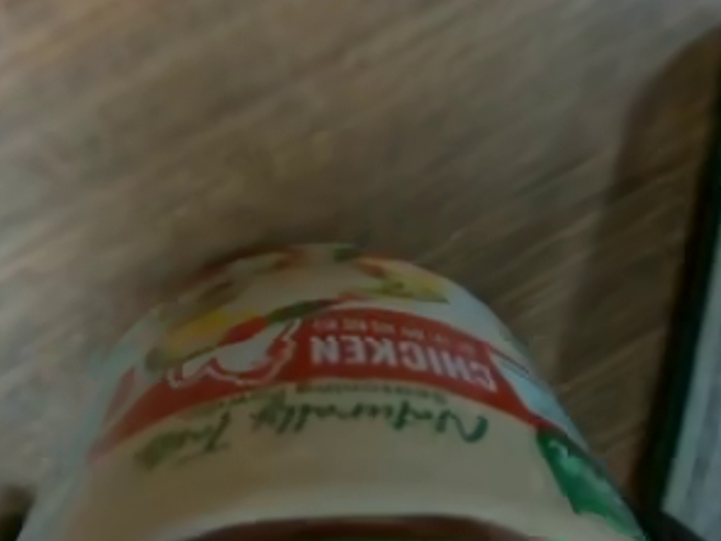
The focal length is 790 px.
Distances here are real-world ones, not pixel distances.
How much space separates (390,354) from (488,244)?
5.0cm

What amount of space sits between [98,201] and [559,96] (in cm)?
6.8

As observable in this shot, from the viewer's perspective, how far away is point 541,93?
11.7 cm

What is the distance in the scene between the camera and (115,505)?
0.064 metres

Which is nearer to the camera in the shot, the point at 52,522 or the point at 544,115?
the point at 52,522

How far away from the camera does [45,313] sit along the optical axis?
110 mm

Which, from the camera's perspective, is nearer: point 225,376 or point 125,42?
point 225,376

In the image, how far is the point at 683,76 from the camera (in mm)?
122

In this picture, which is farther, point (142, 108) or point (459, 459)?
point (142, 108)

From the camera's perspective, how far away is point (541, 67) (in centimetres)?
11.6

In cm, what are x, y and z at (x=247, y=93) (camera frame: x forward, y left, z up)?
(10.8, 1.6, 2.4)

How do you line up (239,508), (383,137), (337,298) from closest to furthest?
(239,508) < (337,298) < (383,137)

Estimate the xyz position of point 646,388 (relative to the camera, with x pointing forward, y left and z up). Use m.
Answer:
(0.138, -0.050, -0.021)

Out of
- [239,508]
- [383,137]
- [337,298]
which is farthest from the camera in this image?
[383,137]

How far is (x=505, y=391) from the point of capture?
80 mm

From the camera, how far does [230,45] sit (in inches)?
4.13

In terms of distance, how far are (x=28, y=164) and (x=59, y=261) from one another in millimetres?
14

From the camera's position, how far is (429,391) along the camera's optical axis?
0.239ft

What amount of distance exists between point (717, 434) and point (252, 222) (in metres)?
0.077

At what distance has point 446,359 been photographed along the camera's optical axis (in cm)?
8.0

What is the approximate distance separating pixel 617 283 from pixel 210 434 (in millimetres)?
84

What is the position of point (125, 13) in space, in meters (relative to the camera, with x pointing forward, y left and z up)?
(0.101, 0.030, 0.033)

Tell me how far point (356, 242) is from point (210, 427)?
0.054 m
